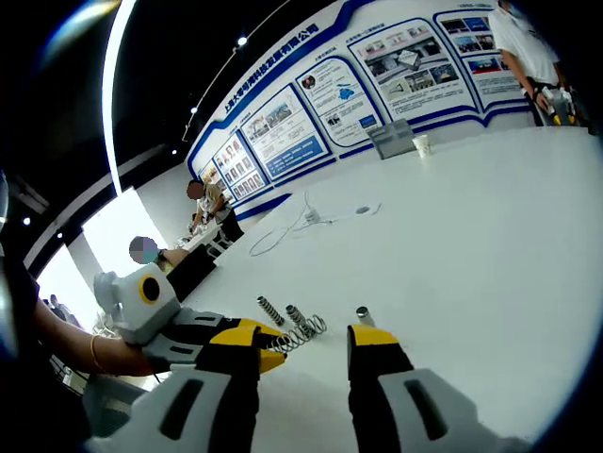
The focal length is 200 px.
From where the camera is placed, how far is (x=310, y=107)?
2028mm

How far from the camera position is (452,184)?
379 mm

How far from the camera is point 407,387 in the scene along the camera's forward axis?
0.05m

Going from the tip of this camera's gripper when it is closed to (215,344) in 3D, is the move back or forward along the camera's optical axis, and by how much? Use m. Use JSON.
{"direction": "back", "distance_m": 0.053}

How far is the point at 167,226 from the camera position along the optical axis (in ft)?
12.50

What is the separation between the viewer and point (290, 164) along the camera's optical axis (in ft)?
8.97

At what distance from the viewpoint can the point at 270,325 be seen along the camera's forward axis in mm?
302

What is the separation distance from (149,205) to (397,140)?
15.969 ft

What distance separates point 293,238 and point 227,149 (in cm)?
327.8

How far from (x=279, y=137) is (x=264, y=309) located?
2686 millimetres

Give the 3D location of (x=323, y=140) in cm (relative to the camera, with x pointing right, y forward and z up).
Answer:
(22.7, 224.6, 114.6)

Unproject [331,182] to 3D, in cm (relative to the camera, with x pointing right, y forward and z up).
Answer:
(14.3, 106.0, 27.8)

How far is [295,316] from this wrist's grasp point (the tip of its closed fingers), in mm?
110

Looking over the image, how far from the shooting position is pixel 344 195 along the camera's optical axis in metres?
0.72

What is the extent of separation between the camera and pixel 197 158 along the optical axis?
379.5 cm

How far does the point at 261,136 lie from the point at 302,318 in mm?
2940

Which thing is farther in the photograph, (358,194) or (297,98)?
(297,98)

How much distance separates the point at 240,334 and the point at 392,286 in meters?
0.22

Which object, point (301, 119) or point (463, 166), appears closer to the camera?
point (463, 166)

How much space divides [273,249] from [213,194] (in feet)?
7.23

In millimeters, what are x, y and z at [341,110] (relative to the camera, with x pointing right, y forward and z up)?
(406, 1888, 1366)

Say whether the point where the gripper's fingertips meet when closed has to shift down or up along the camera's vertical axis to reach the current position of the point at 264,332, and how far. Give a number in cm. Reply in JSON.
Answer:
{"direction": "down", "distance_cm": 2.3}

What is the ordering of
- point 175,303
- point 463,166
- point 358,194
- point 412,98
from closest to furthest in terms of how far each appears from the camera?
point 175,303, point 463,166, point 358,194, point 412,98

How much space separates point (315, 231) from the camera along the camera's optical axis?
1.841 ft

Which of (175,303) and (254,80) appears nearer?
(175,303)

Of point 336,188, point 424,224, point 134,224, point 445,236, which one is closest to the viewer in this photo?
point 445,236

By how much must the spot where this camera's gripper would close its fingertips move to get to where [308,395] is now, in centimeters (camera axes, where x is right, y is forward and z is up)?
(0.0, 3.6, -11.3)
